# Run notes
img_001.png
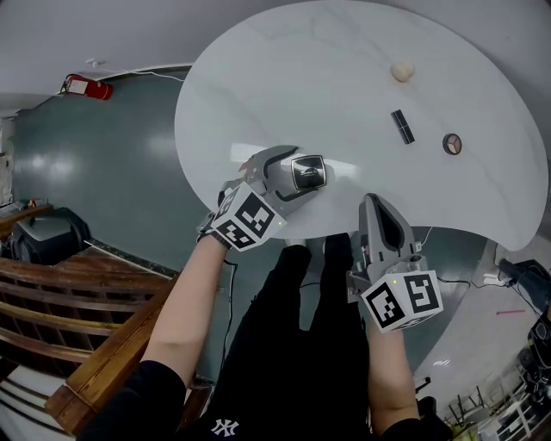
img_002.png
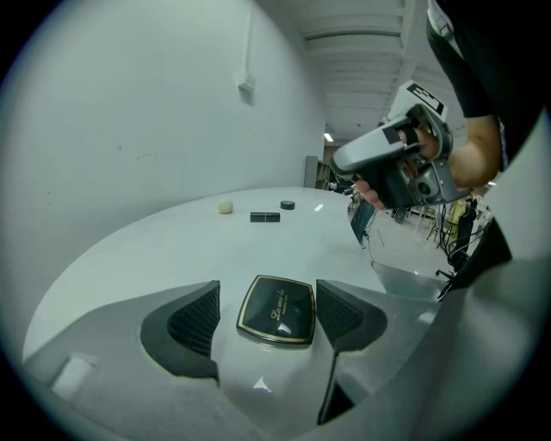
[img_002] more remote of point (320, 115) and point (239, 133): point (320, 115)
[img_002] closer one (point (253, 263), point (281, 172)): point (253, 263)
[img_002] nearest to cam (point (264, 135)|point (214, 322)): point (214, 322)
